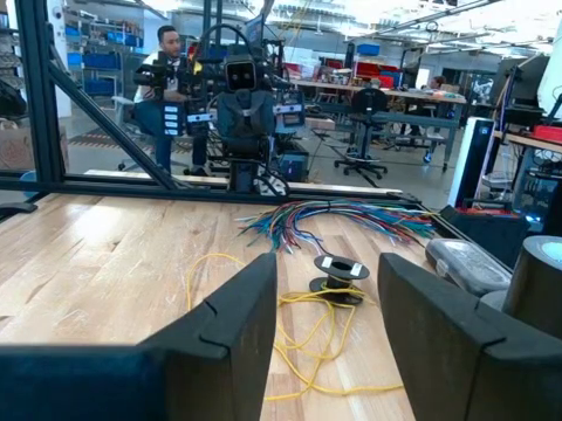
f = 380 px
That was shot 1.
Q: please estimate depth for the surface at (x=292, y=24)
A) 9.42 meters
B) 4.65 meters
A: B
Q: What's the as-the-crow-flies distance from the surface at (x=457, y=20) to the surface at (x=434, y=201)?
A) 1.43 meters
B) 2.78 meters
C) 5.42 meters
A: B
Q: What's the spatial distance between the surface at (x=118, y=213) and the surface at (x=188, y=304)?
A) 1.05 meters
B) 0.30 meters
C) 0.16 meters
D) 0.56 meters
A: B
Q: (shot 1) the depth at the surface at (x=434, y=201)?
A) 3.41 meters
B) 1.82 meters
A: A
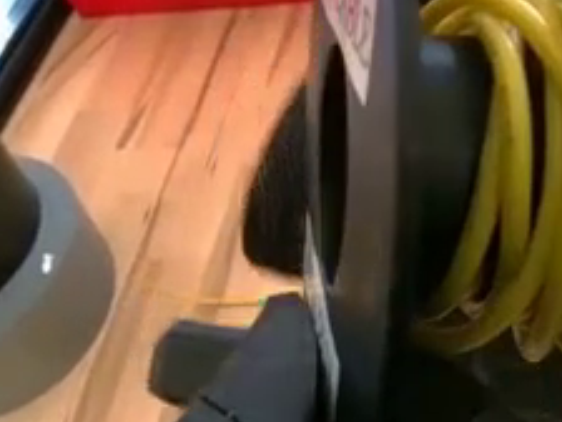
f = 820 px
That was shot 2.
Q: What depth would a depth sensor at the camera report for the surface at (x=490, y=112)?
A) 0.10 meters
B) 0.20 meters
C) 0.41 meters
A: A
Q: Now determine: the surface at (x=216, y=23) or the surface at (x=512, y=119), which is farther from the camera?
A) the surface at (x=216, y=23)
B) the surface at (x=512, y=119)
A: A
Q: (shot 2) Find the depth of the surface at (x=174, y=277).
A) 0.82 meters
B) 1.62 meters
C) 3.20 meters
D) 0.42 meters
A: D
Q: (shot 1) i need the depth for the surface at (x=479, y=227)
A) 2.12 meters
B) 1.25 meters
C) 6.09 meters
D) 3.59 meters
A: A
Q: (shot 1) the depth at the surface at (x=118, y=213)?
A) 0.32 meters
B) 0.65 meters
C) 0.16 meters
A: B
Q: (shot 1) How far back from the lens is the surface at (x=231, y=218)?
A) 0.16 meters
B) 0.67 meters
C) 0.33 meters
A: B
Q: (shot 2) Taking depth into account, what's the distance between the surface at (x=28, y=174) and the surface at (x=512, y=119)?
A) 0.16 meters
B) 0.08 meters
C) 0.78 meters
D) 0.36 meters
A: D
